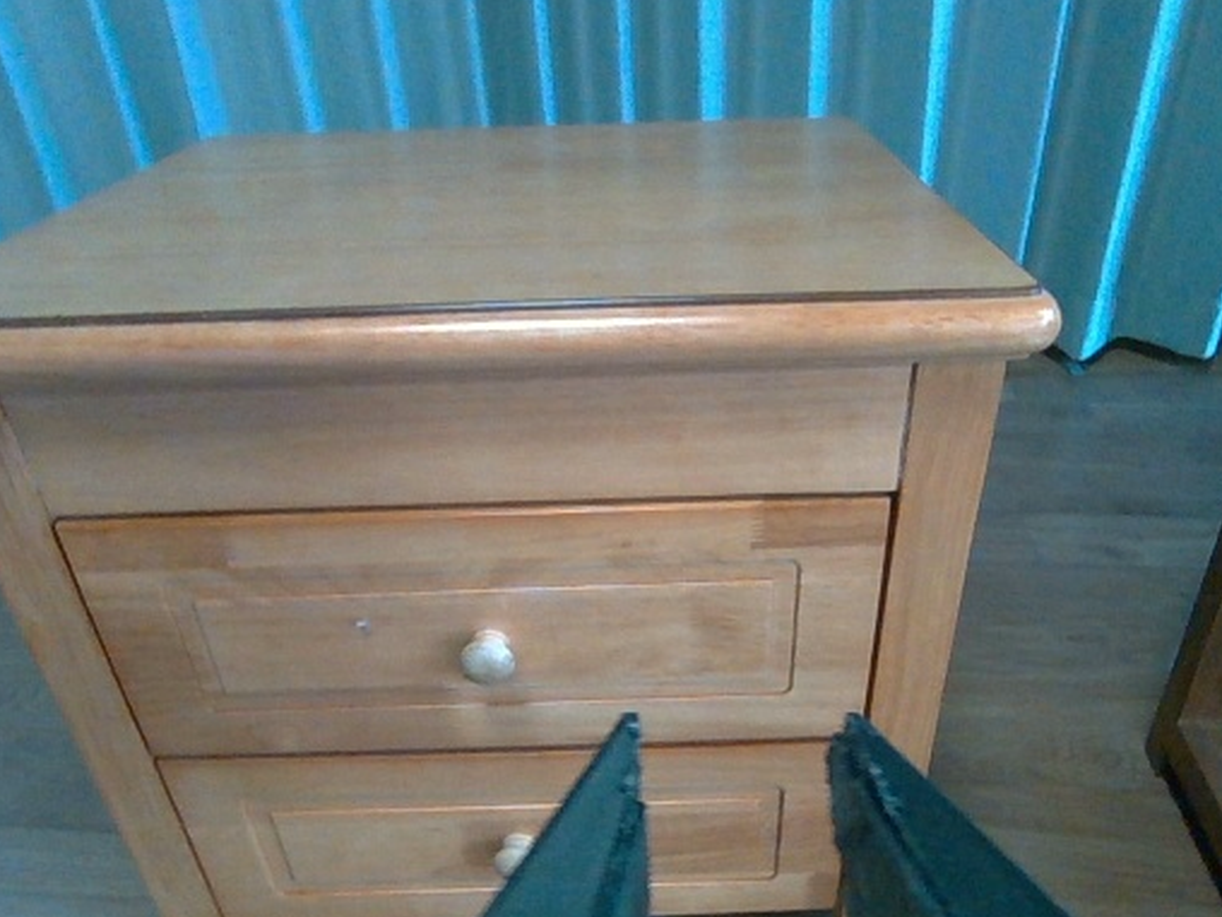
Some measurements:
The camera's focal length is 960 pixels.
Measured along its longest side, the drawer at 263,631 is about 377 mm.
The distance of the drawer at 263,631 from the round knob at 487,660 is about 114 mm.
From where the picture was taken, the drawer at 263,631 is about 468 mm away.
